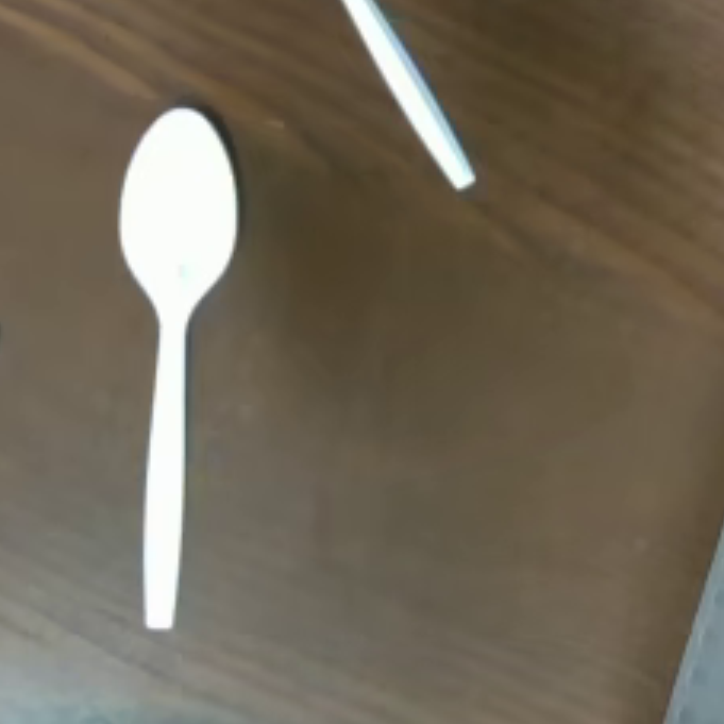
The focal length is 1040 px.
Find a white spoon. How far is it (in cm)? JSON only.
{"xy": [177, 183], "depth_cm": 34.5}
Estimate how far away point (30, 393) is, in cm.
33.7
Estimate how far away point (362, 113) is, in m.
0.365
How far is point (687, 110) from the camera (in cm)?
38.5
